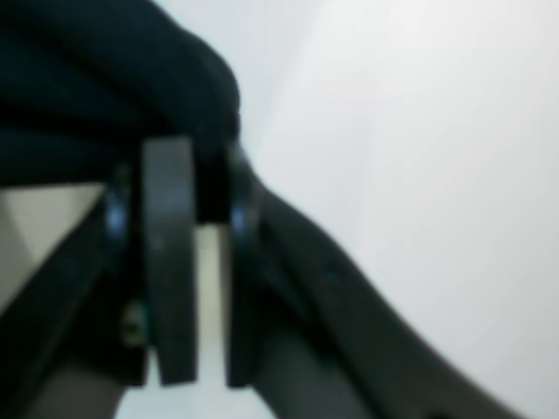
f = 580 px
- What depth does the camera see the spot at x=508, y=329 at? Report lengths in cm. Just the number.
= 35.7
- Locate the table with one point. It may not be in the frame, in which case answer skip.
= x=528, y=162
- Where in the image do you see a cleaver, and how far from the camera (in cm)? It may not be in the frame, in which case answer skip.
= skip
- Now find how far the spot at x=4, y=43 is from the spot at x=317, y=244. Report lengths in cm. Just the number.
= 8.8
